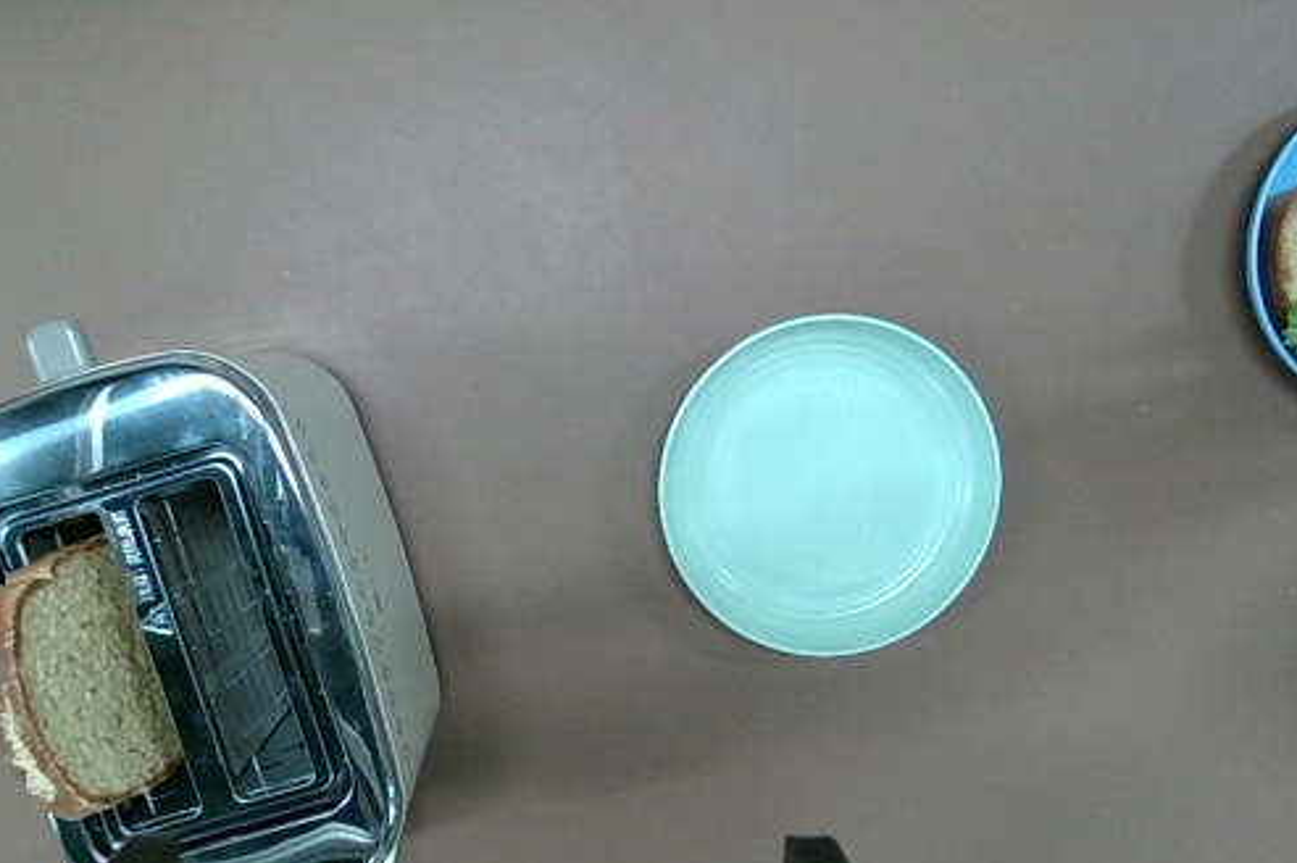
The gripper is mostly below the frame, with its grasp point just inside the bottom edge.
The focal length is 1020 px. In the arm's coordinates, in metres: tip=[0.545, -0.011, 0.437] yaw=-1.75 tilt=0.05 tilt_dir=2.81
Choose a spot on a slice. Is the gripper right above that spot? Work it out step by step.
Slice: pixel (64, 672)
Spot straight below the gripper: (538, 476)
Gap right in the image ≈ -0.187 m
Gap up in the image ≈ -0.045 m
Image right, in the arm's axes = (cos(yaw), sin(yaw)) = (cos(-1.75), sin(-1.75)) = (-0.178, -0.984)
Image up, in the arm's axes = (-sin(yaw), cos(yaw)) = (0.984, -0.178)
Move = gap right · image right + gap up · image up = -0.187 · (-0.178, -0.984) + (-0.045) · (0.984, -0.178) = (-0.011, 0.192) m
Goal = tip + move = (0.545, -0.011) + (-0.011, 0.192) = (0.534, 0.181) m
Length of the move = √((-0.011)² + 0.192²) = 0.192 m
Lined up (within 0.02 m)? 0.192 ≥ 0.02, so no
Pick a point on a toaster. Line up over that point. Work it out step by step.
Toaster: pixel (222, 474)
Spot straight below the gripper: (538, 476)
Gap right in the image ≈ -0.127 m
Gap up in the image ≈ 0.029 m
Image right, in the arm's axes = (cos(yaw), sin(yaw)) = (cos(-1.75), sin(-1.75)) = (-0.178, -0.984)
Image up, in the arm's axes = (-sin(yaw), cos(yaw)) = (0.984, -0.178)
Move = gap right · image right + gap up · image up = -0.127 · (-0.178, -0.984) + 0.029 · (0.984, -0.178) = (0.051, 0.120) m
Goal = tip + move = (0.545, -0.011) + (0.051, 0.120) = (0.596, 0.109) m
Length of the move = √(0.051² + 0.120²) = 0.130 m
Lined up already (within 0.02 m)? 0.130 ≥ 0.02, so no
